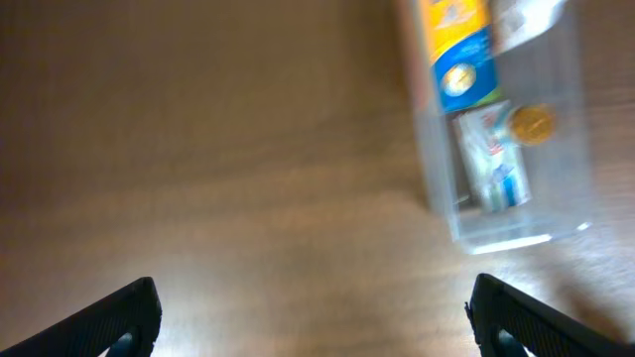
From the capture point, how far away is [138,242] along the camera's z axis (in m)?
0.424

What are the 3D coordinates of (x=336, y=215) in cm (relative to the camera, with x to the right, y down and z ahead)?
(2.4, 4.7, 41.3)

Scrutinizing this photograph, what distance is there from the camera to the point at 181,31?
39.6cm

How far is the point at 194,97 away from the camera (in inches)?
15.89

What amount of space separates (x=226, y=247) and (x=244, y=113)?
175mm

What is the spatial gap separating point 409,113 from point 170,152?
0.306 m

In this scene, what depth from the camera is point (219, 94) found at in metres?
0.402

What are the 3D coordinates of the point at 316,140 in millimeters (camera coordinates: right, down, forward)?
(-2, -49, 405)

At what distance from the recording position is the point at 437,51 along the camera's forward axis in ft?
1.007

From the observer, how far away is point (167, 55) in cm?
39.9

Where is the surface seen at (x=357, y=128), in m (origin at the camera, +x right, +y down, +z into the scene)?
(0.050, -0.063, 0.402)

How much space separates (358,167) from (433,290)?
18.9cm

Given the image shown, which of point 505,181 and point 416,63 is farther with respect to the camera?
point 505,181

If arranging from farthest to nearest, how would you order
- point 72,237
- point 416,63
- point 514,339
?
1. point 72,237
2. point 416,63
3. point 514,339

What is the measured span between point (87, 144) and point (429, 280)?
47.7 centimetres

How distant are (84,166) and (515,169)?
536 mm

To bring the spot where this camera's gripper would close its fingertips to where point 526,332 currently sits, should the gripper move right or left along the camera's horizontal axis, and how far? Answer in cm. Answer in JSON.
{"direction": "right", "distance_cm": 4.8}

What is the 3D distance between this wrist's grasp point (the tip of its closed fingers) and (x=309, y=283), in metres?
0.344

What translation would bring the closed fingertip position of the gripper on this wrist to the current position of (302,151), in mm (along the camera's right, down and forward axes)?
(-19, -69, 311)

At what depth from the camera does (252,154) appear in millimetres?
409

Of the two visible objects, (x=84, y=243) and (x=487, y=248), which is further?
(x=84, y=243)

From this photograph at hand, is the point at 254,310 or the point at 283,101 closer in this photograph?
the point at 283,101

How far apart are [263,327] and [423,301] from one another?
21.5 cm

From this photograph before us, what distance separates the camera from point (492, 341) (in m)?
0.085

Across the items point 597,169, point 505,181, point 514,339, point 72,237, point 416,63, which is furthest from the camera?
point 72,237

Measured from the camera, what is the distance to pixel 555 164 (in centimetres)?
39.9

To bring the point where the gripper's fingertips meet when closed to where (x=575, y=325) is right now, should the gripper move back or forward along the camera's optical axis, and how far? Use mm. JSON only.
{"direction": "back", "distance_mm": 31}
